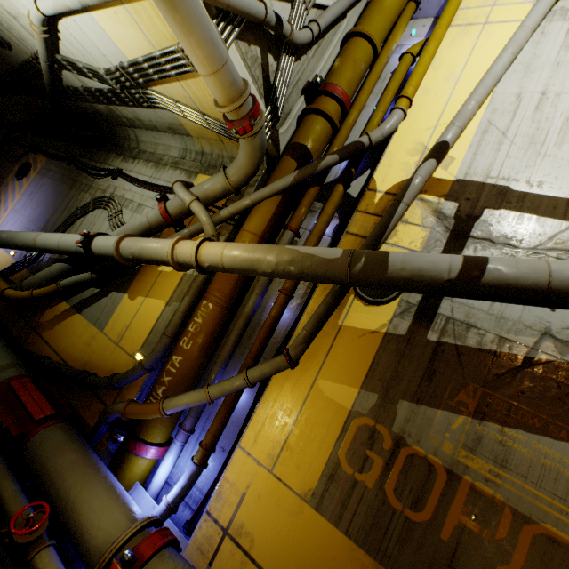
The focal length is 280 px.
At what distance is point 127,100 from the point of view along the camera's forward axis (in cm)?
680

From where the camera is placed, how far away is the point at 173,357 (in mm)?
5312

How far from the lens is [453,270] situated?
10.3 feet

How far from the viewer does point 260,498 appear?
166 inches

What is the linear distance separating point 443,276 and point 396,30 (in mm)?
6560

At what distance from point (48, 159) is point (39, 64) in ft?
15.3

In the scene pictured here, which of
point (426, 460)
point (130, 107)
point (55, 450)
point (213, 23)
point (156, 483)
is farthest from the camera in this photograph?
point (130, 107)

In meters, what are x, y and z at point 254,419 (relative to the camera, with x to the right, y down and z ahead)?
(-0.48, 2.19, 4.63)

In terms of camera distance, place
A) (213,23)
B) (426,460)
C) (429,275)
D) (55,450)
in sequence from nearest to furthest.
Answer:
(429,275) → (426,460) → (213,23) → (55,450)

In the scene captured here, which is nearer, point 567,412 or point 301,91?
point 567,412

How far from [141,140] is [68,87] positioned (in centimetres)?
204

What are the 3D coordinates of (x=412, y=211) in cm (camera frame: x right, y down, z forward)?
(218, -124, 482)

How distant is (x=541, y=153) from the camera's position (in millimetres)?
4371

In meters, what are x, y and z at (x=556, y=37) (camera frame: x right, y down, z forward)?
(4.70, -4.26, 4.91)

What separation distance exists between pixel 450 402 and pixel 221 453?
3865mm

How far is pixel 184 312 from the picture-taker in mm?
5625

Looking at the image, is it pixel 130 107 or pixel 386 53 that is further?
pixel 130 107

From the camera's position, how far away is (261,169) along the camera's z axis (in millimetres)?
6422

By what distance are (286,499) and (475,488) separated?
2.43 m

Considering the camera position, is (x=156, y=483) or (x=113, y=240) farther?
(x=113, y=240)

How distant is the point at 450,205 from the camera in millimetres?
4621

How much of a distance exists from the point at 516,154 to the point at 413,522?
18.0 feet

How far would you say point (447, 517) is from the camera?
339cm
